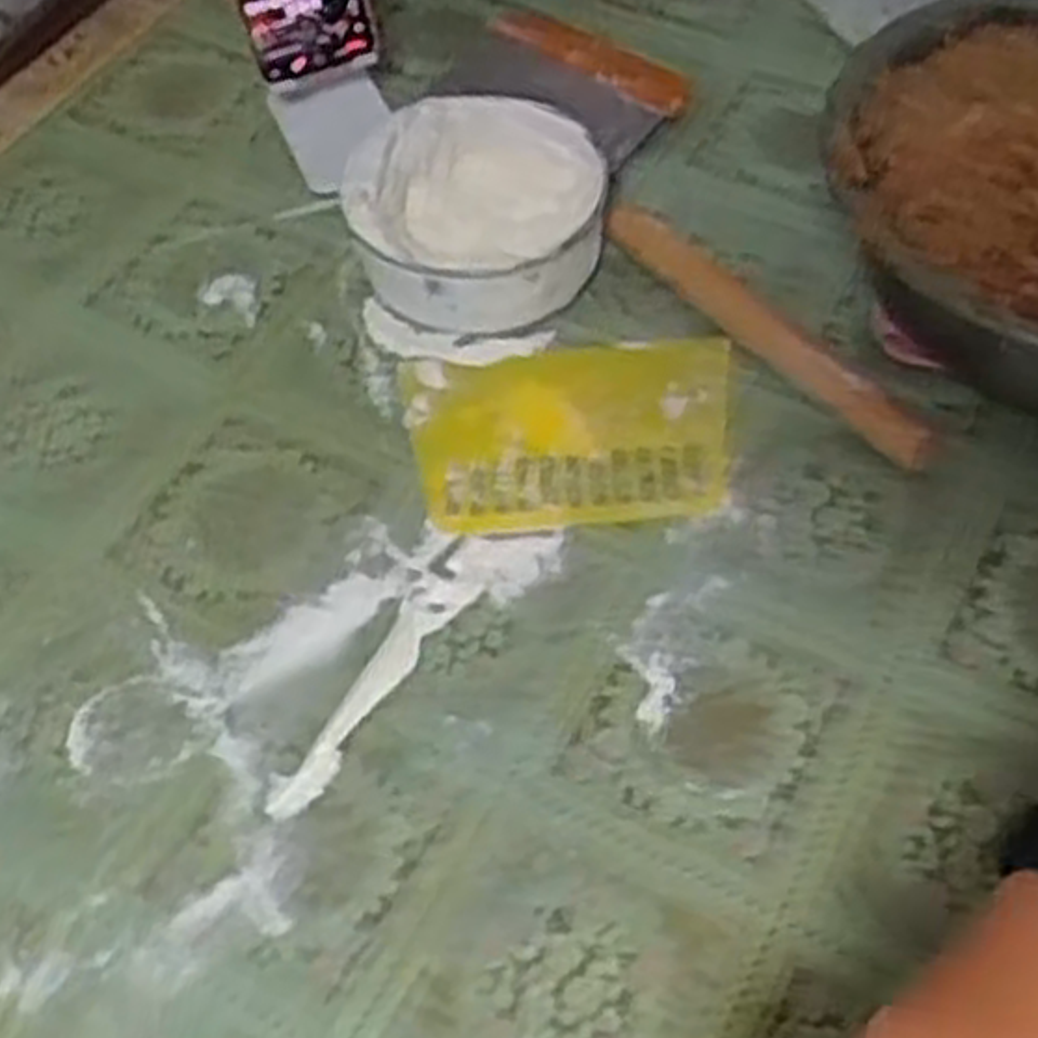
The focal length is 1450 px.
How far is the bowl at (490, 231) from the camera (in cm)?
79.8
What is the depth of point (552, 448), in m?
0.740
